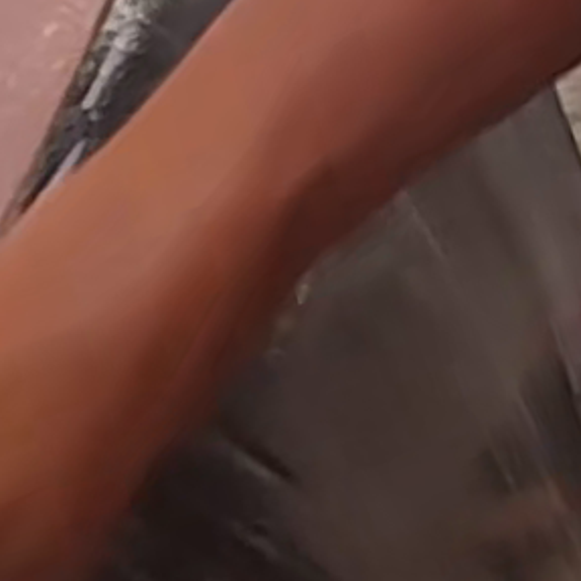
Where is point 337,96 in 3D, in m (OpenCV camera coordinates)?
(0.011, -0.044, 0.303)

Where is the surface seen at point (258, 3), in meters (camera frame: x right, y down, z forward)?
(-0.008, -0.070, 0.322)

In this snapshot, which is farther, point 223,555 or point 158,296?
point 223,555

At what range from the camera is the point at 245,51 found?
0.315m

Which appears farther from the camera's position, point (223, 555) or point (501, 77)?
point (223, 555)

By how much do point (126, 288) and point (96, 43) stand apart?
5.44 inches

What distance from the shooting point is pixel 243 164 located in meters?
0.299

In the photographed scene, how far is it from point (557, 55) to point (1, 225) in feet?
0.503

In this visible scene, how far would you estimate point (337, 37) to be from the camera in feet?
1.001

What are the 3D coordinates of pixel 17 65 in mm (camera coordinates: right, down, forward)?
(-77, -64, 382)

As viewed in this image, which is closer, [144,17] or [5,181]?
[5,181]

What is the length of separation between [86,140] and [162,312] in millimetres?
113

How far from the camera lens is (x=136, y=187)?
303 mm

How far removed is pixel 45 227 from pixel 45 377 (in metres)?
0.042

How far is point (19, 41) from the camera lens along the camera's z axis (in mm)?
386

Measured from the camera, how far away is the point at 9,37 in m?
0.384

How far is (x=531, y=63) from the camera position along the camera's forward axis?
13.09 inches

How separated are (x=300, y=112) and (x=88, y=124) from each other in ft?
0.350

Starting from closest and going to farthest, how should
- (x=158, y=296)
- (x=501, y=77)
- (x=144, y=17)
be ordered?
(x=158, y=296)
(x=501, y=77)
(x=144, y=17)

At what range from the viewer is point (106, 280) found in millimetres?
288

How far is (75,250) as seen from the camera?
0.963ft

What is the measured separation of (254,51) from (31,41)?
0.330 ft

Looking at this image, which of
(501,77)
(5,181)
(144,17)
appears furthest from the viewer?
(144,17)
